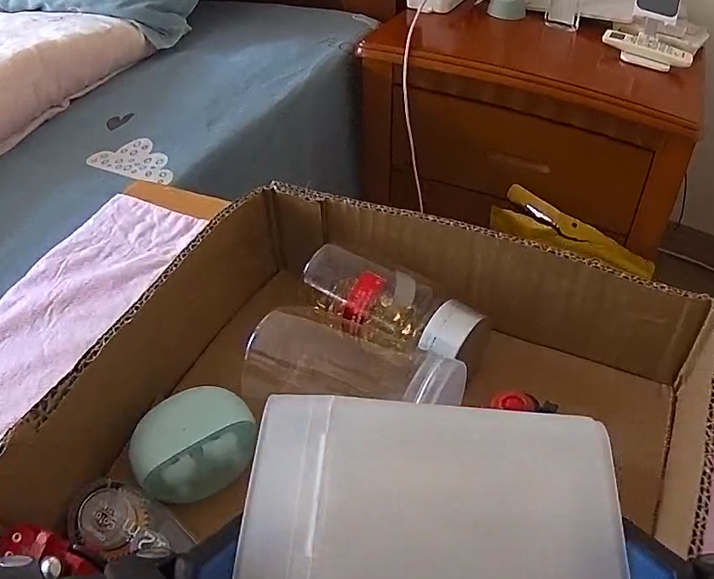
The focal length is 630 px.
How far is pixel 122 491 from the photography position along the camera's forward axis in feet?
0.830

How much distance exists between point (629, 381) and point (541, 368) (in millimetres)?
48

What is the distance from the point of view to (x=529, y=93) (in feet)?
2.534

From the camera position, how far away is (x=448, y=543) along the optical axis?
4.15 inches

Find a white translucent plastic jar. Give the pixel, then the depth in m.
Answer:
(434,534), 0.107 m

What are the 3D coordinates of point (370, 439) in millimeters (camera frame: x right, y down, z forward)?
(2, 29, 122)

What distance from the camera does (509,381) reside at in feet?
1.012

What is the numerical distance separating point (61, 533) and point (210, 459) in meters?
0.081

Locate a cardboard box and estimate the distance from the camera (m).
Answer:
[702,423], 0.217 m

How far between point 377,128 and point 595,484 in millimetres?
851

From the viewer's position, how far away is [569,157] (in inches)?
31.93

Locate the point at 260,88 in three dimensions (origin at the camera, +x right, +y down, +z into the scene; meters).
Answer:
(-0.126, -0.258, 0.780)

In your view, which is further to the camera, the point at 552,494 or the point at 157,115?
the point at 157,115

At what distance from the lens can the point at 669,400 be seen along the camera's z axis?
0.294 m

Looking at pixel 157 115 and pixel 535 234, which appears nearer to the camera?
pixel 157 115

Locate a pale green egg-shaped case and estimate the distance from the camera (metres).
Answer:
(191, 445), 0.255 metres

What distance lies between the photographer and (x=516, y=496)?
11.2cm

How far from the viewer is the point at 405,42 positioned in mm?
824

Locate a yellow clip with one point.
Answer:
(570, 228)

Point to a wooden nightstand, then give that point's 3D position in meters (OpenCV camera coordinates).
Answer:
(528, 109), at (0.218, -0.242, 0.791)

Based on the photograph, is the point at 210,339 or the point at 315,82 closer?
the point at 210,339

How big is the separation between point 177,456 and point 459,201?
756 millimetres
